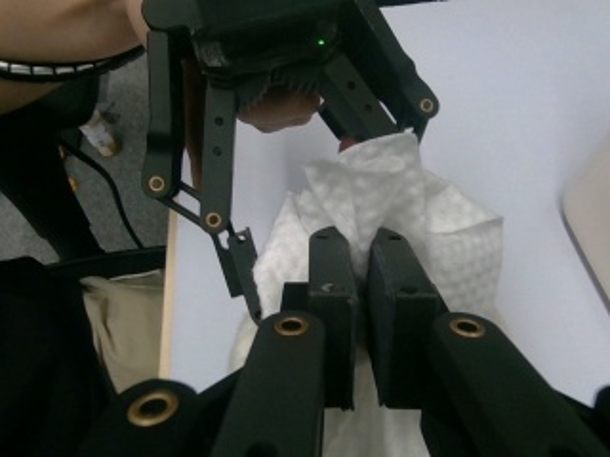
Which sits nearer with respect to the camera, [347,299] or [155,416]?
[155,416]

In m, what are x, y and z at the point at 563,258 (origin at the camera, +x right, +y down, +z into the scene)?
(0.183, 0.021, 0.289)

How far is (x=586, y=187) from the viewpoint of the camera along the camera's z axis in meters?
0.267

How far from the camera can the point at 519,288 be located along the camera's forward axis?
0.280 m

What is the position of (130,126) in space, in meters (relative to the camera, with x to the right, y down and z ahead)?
(-0.530, -0.311, 1.268)

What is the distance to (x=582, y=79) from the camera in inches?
14.55

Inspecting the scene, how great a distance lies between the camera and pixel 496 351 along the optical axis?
2.41 inches

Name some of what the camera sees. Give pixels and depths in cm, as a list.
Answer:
- wipe (386, 200): 10.0 cm

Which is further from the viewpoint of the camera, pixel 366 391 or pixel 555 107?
pixel 555 107

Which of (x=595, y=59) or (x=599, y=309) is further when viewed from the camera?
(x=595, y=59)

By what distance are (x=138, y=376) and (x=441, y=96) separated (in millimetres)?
359

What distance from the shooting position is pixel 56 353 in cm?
33.4

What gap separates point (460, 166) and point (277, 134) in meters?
0.154

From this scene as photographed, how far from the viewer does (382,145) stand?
108 millimetres

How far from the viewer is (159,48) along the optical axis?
0.138m

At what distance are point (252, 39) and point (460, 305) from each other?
10.6cm

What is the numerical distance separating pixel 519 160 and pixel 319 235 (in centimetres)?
29.1

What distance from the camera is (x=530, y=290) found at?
0.279m
